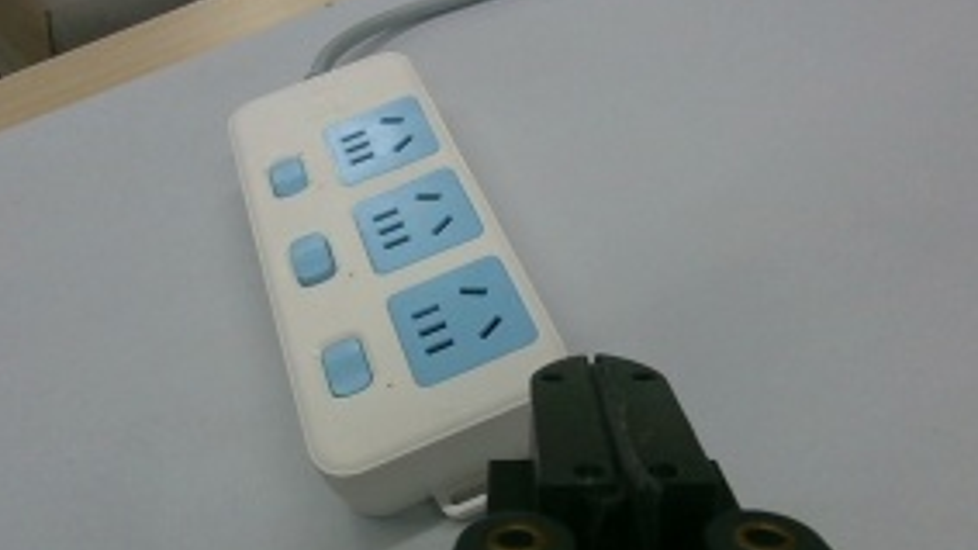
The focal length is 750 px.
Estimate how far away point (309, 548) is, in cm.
20.3
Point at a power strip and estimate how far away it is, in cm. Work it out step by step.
Location: (392, 281)
Endpoints: (279, 335), (512, 249)
Size in the image = √((512 − 279)² + (335 − 249)²) = 248 px
Real size ≈ 7.0 cm
Distance from the camera = focal length × real size / size in the image = 750 × 7.0 / 248 = 21.2 cm
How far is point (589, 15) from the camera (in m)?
0.321
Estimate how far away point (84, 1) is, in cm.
183.9
